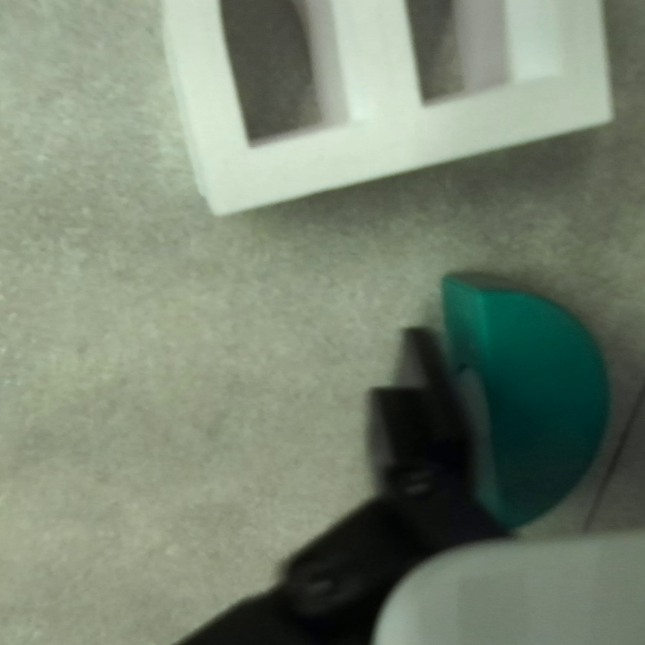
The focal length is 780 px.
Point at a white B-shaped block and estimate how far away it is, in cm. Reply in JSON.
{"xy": [527, 1], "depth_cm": 12.1}
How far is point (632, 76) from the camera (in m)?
0.162
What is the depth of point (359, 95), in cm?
11.8
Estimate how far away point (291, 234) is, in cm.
16.0
